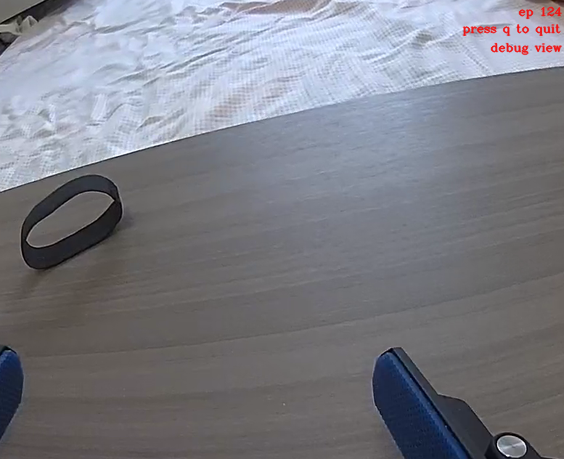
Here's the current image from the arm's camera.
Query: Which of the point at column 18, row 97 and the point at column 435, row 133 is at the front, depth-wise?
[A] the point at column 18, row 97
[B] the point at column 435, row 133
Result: [B]
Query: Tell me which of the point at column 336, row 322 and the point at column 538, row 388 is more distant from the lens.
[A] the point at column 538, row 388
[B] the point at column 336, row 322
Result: [B]
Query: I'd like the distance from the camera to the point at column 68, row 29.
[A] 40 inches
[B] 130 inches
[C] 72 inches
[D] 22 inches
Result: [A]
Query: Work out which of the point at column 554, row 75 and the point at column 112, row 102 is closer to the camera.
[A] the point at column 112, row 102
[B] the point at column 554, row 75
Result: [B]
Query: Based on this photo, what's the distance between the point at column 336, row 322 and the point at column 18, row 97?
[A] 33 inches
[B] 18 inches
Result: [A]
